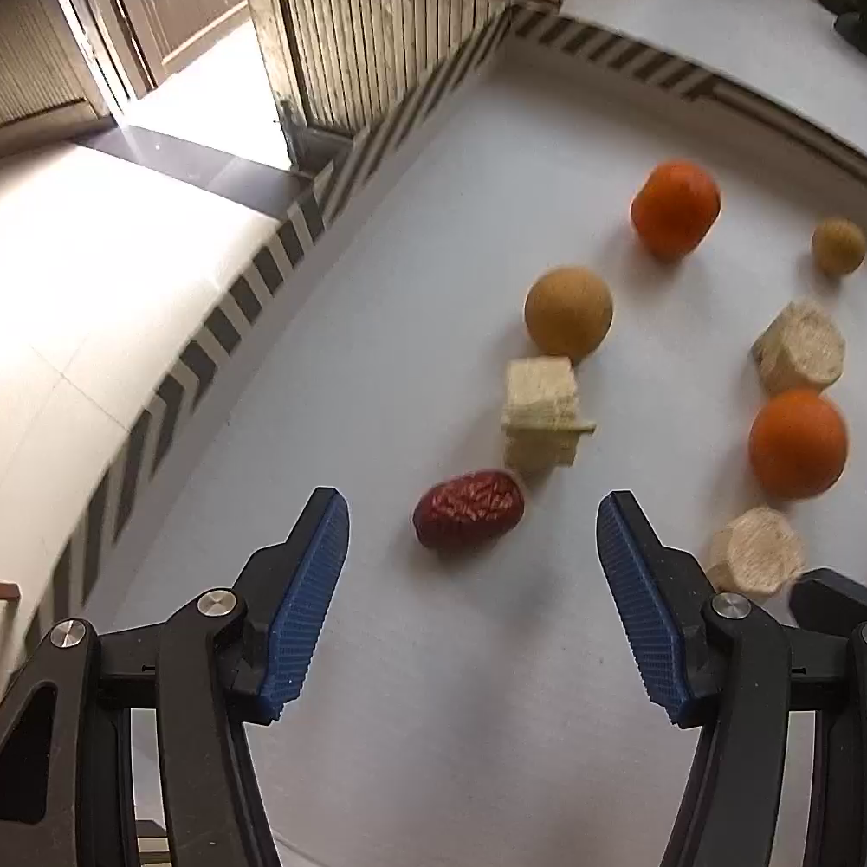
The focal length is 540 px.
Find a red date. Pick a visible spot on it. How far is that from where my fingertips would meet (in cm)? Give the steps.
Where the fingertips would meet: at (469, 513), depth ~ 13.1 cm
Red date: at (468, 509), depth ~ 12.9 cm
Forward = object depth - fingertip depth = 12.9 - 13.1 = -0.2 cm
Right of the fingertips ~ 0.0 cm
Down from the fingertips ~ -0.1 cm
Distance = sqrt(forward**2 + right**2 + down**2) = sqrt((-0.2)**2 + 0.0**2 + (-0.1)**2) = 0.2 cm
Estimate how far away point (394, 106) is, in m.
0.161
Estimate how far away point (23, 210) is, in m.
1.210
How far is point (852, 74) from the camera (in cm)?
27.0
